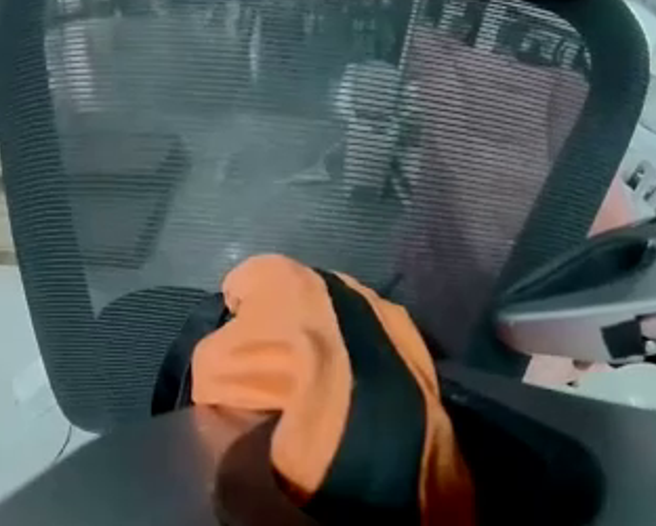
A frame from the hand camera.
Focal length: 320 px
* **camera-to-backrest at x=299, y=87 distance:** 19.1 centimeters.
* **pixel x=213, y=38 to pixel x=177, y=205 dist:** 11.8 centimeters.
